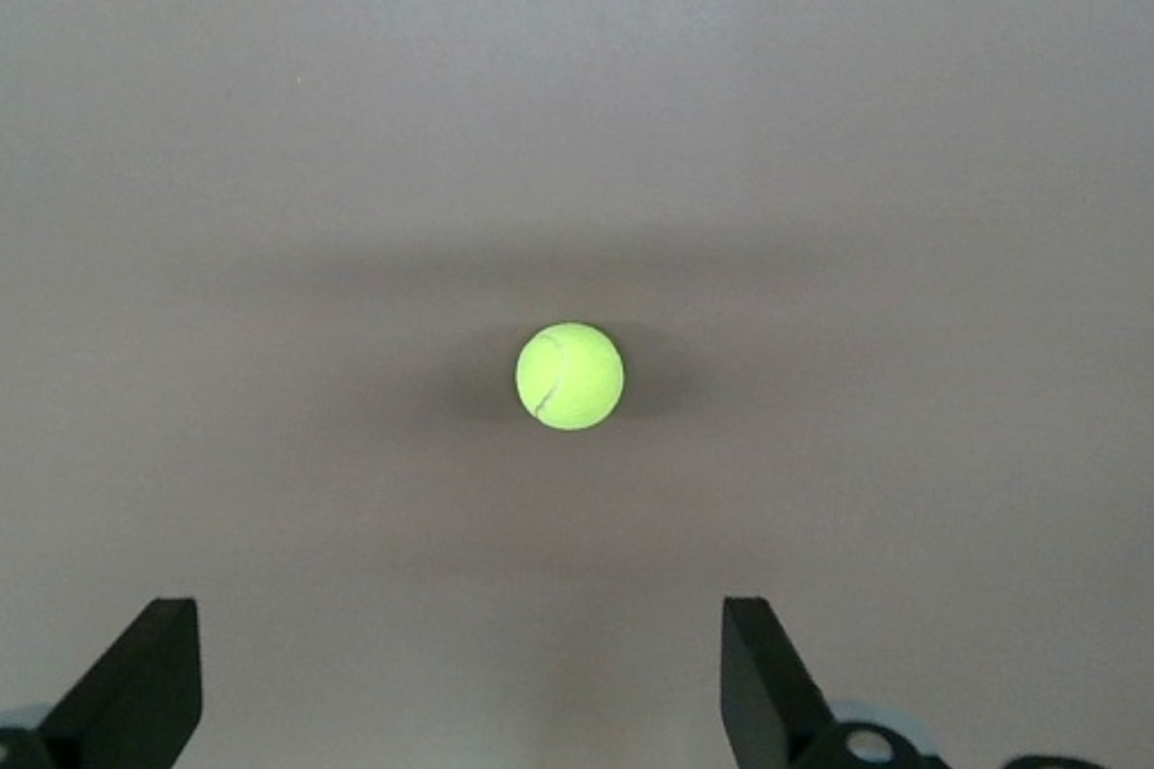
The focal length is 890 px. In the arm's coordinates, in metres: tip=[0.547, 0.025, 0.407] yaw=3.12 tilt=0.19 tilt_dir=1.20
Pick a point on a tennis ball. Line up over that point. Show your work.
Tennis ball: at (571, 371)
Spot straight below the gripper: (544, 207)
Offset right in the picture ≈ 0.017 m
Offset up in the picture ≈ -0.082 m
Picture right, in the arm's axes = (cos(yaw), sin(yaw)) = (cos(3.12), sin(3.12)) = (-1.000, 0.022)
Picture up, in the arm's axes = (-sin(yaw), cos(yaw)) = (-0.022, -1.000)
Move = offset right × picture right + offset up × picture up = 0.017 × (-1.000, 0.022) + (-0.082) × (-0.022, -1.000) = (-0.015, 0.082) m
Goal = tip + move = (0.547, 0.025) + (-0.015, 0.082) = (0.532, 0.107) m
Distance to move = √((-0.015)² + 0.082²) = 0.083 m
Lined up to begin with (within 0.02 m)? 0.083 ≥ 0.02, so no
